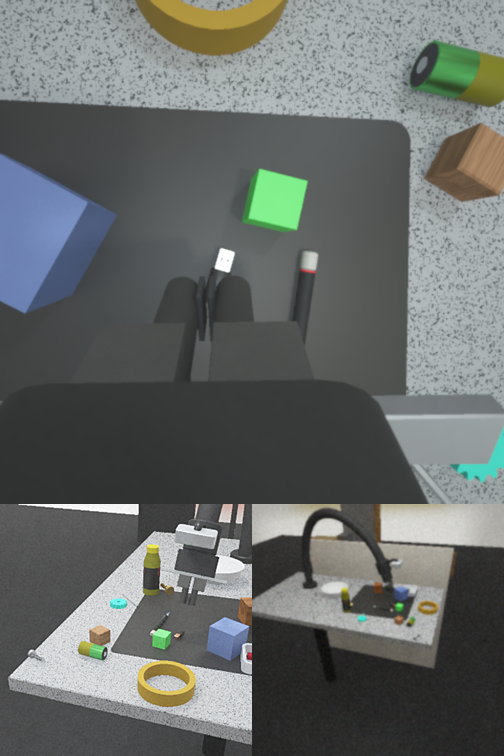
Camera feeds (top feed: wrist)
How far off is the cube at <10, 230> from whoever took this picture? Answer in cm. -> 13.2 centimeters
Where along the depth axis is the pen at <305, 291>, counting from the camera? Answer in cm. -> 19.9 centimeters
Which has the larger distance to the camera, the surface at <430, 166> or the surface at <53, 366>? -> the surface at <430, 166>
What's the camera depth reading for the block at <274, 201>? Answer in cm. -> 17.7 centimeters
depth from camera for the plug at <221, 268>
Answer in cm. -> 19.0 centimeters
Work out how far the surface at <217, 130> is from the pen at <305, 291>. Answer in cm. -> 10.7 centimeters
